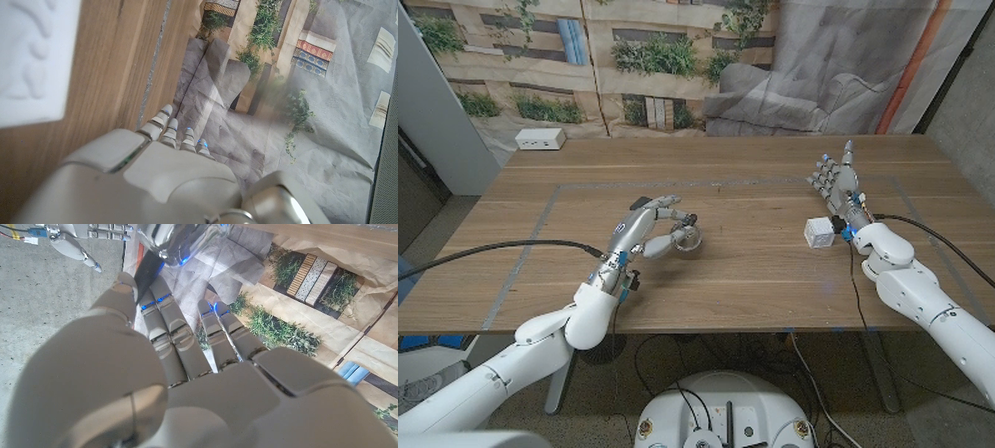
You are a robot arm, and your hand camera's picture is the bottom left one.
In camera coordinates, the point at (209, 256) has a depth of 68.1 centimetres.
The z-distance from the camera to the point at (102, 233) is 40.6 centimetres.
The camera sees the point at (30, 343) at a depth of 79.7 centimetres.
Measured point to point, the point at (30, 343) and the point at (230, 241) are 101.8 centimetres apart.
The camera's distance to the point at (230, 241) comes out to 62.3 centimetres.
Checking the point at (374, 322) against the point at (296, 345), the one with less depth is the point at (374, 322).
